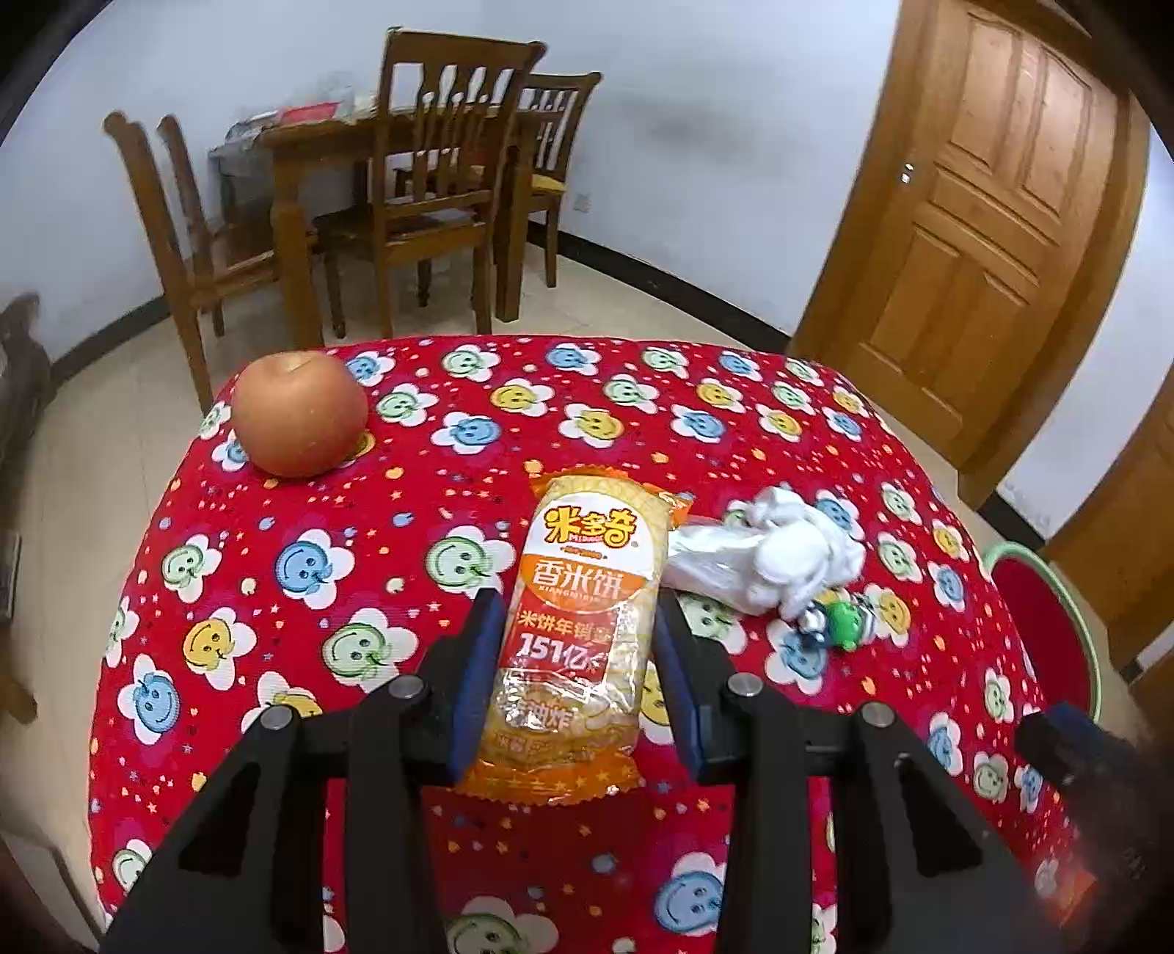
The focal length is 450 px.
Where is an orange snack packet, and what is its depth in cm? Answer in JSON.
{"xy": [564, 707], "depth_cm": 9.4}
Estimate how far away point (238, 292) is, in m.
0.769
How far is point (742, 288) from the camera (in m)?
1.533
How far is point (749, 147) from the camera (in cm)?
118.3
